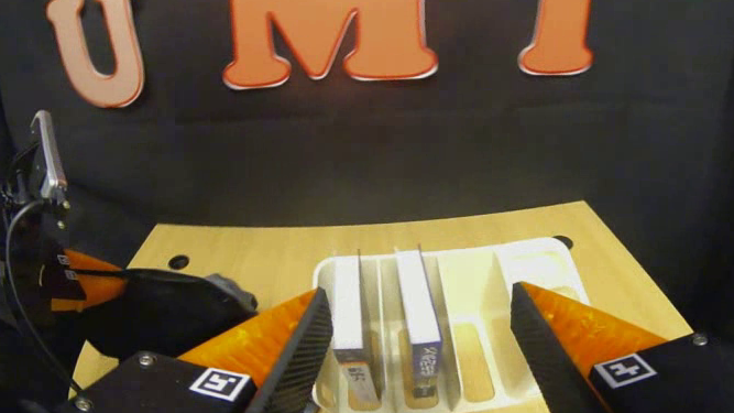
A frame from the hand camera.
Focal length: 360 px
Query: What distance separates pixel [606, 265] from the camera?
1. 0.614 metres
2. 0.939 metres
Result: 1. 0.614 metres
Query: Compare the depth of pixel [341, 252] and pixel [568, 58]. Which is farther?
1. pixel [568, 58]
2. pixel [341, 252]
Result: 2. pixel [341, 252]
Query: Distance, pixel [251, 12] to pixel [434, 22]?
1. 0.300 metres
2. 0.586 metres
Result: 1. 0.300 metres
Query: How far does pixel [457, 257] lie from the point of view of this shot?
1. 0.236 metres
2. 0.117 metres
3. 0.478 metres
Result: 3. 0.478 metres
